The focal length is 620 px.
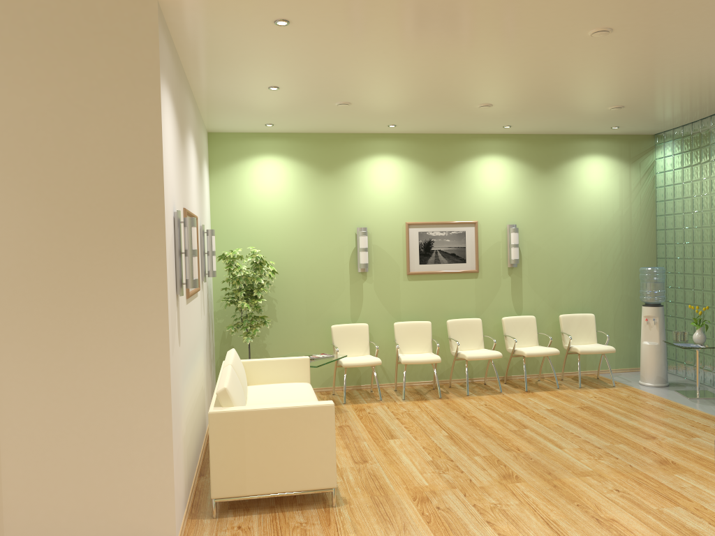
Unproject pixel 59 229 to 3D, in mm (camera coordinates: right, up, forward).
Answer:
(-1756, 224, 3644)

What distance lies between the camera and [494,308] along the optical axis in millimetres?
8426

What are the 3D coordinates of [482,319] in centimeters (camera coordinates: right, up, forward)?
(169, -71, 840)

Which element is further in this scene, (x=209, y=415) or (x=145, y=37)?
(x=209, y=415)

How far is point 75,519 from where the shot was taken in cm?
369

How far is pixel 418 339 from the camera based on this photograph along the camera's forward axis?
7.99m

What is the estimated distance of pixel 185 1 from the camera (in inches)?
147

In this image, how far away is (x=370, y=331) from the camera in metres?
8.15

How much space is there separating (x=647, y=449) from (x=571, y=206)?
399 cm

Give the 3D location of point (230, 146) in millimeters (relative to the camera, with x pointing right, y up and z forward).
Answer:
(-1604, 1525, 7794)

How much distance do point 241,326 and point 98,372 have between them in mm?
3569

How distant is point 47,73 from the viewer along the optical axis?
3611mm

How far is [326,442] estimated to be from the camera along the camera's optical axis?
436 centimetres

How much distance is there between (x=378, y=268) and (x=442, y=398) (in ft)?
6.08

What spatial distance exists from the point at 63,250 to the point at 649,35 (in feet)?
14.2

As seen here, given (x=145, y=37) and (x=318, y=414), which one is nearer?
(x=145, y=37)

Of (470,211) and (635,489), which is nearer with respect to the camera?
(635,489)

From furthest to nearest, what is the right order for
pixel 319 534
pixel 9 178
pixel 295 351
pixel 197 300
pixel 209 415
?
pixel 295 351 → pixel 197 300 → pixel 209 415 → pixel 319 534 → pixel 9 178

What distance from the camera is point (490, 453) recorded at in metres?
5.46

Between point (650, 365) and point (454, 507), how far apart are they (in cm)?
465

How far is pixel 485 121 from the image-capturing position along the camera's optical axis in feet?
24.6

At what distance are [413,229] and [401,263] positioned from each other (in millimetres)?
484

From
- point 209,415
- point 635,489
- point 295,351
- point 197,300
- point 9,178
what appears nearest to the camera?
point 9,178
